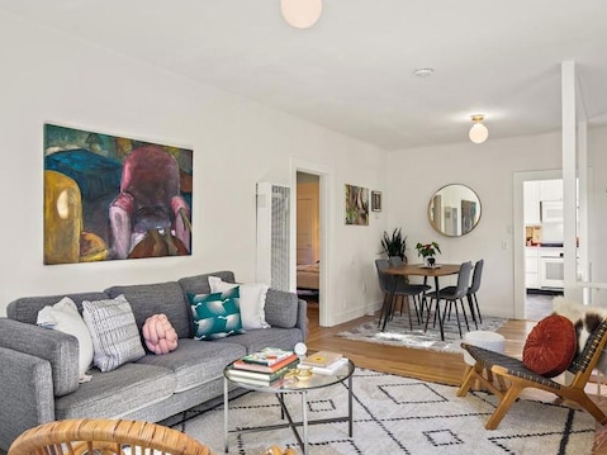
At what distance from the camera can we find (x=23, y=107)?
2.90 m

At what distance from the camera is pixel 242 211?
452cm

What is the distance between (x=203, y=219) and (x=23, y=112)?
1579 mm

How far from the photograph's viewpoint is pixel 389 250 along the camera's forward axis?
7.06 meters

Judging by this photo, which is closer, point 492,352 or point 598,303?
point 492,352

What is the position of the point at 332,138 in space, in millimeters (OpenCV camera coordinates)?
(371, -1123, 5970)

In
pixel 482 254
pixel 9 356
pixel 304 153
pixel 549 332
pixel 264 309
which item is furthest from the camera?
pixel 482 254

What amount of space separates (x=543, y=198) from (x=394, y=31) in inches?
281

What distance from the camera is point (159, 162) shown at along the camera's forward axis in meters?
3.69

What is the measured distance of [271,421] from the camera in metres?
2.92

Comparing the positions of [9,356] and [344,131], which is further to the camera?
[344,131]

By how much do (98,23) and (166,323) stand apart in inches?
76.0

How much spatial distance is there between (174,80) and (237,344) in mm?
2166

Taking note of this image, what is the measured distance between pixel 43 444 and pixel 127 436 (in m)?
0.19

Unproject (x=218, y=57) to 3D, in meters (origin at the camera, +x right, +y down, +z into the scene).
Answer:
(-0.63, -1.26, 3.52)

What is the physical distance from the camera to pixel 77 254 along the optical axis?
3142 mm

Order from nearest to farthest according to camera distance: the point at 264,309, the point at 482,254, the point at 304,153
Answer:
the point at 264,309 < the point at 304,153 < the point at 482,254

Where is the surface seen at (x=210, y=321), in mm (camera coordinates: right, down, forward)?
(-652, 662, 3371)

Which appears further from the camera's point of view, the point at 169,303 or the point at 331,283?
the point at 331,283

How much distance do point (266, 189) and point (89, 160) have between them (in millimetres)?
1797

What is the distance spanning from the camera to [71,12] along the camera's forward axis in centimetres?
282

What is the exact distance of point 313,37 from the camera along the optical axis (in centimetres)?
313

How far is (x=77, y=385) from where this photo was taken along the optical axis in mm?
2350
